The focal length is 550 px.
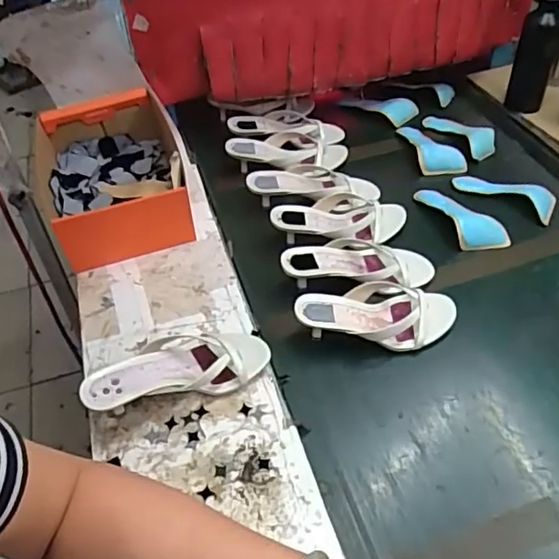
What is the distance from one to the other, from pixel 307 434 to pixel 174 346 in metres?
0.198

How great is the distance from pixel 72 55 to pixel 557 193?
895 millimetres

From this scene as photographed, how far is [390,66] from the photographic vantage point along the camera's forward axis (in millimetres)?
1076

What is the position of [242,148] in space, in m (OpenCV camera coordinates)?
(-0.068, -0.242, 0.979)

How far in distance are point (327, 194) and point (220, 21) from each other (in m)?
0.366

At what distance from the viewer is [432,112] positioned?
116.0cm

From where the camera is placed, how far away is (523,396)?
69.8 centimetres

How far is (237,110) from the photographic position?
108.4cm

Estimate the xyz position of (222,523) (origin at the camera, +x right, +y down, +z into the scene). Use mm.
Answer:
(-36, 153, 362)

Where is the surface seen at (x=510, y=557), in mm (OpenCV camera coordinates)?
(236, 282, 589)

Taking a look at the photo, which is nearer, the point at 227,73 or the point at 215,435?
the point at 215,435

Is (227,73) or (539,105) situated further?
(539,105)

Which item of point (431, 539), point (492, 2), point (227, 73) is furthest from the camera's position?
point (492, 2)

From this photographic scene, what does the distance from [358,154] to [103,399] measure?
0.672 meters

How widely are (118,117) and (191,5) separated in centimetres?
23.5

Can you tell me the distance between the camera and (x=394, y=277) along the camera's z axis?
31.22 inches

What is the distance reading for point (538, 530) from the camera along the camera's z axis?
0.603m

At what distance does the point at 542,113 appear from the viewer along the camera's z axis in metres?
1.126

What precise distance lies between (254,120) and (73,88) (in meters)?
0.346

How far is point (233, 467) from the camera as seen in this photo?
62.3 centimetres

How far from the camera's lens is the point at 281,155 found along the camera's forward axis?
38.74 inches

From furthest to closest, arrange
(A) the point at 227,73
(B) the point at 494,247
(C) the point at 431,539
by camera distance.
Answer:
(A) the point at 227,73
(B) the point at 494,247
(C) the point at 431,539
